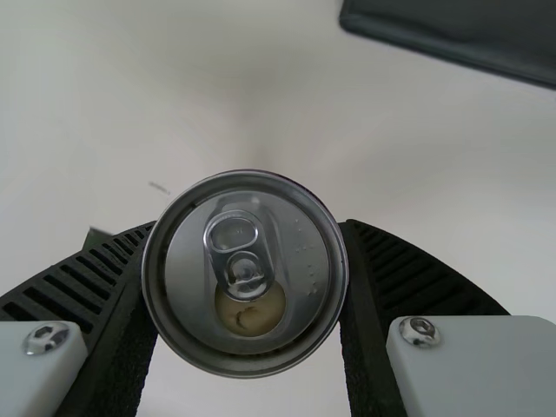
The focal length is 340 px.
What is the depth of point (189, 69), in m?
0.33
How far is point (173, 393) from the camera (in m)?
0.30
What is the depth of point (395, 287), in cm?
8.4
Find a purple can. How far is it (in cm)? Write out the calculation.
Pixel: (188, 287)
Endpoints: (217, 175), (274, 374)
Apparent size = √((274 − 217)² + (374 − 175)²) = 207 px
Physical size ≈ 5.4 cm
Depth = focal length × physical size / apparent size = 340 × 5.4 / 207 = 8.9 cm
